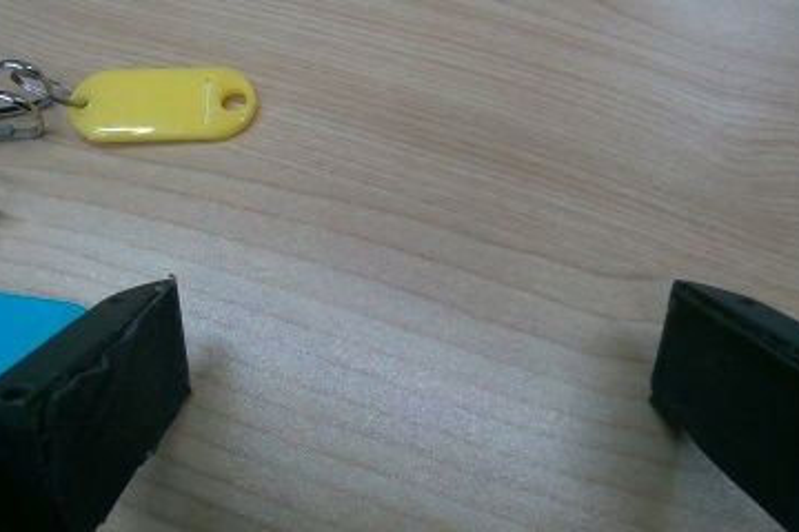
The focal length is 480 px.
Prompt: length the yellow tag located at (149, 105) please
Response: Somewhere around 4.4 cm.

